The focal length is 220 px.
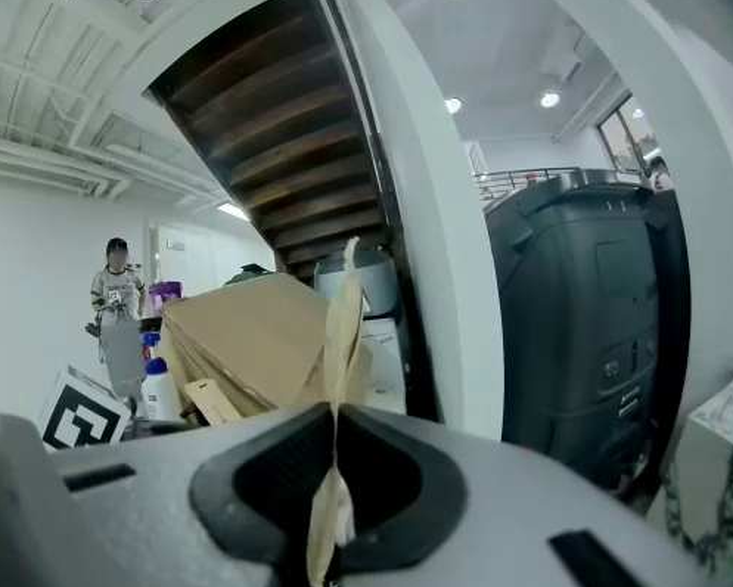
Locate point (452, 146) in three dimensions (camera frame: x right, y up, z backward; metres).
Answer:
(0.199, 0.329, -0.442)

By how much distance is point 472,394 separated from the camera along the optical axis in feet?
1.482

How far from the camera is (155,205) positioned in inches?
72.49

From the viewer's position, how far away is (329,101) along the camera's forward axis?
1.168 meters

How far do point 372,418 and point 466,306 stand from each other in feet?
1.360

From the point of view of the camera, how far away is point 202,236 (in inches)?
99.23

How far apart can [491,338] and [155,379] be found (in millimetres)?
628

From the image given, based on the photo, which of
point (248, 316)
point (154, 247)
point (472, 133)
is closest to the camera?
point (248, 316)

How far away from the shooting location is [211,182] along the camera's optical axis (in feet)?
6.422

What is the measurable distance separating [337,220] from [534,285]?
1867 mm

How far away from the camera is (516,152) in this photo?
16.190 ft

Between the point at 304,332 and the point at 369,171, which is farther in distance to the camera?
the point at 369,171

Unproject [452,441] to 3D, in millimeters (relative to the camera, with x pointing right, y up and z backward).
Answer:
(34, -56, -74)

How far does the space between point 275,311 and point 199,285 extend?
274.4 centimetres

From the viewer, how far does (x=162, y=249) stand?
76.76 inches

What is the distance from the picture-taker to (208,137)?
1261mm

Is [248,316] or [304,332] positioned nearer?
[248,316]

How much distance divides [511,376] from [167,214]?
11.130ft

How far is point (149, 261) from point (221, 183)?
1.360m

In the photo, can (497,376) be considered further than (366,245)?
No

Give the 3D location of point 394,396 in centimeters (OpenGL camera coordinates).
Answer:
(10.9, -37.8, -78.2)

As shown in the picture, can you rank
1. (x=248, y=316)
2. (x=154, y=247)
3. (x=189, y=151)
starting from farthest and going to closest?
1. (x=154, y=247)
2. (x=189, y=151)
3. (x=248, y=316)

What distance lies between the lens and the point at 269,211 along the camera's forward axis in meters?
1.987
